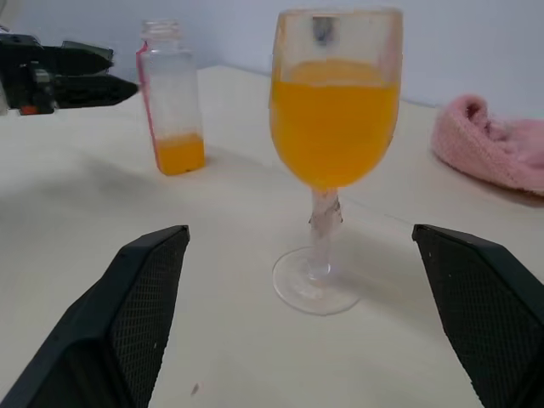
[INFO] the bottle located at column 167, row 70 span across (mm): 59
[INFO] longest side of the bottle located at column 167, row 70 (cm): 16.0
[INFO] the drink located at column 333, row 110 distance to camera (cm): 15.7
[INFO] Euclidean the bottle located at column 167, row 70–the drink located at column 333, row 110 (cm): 25.5
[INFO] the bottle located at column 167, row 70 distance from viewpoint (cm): 35.0
